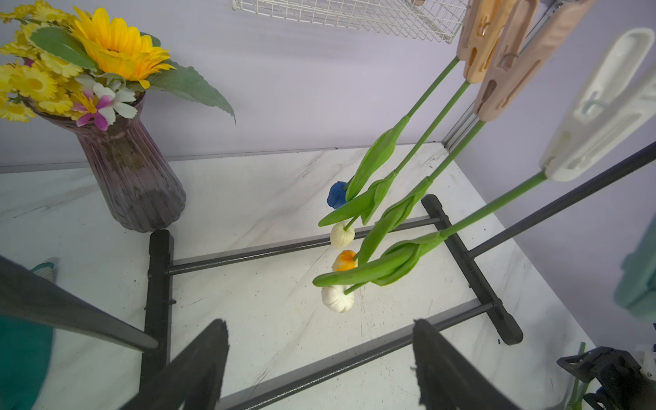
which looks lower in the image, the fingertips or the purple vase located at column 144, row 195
the fingertips
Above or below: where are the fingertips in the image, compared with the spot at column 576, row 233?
below
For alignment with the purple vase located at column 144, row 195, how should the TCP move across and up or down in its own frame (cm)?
25.5 cm left and 5.3 cm down
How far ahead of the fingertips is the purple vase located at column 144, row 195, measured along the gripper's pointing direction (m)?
0.236 m
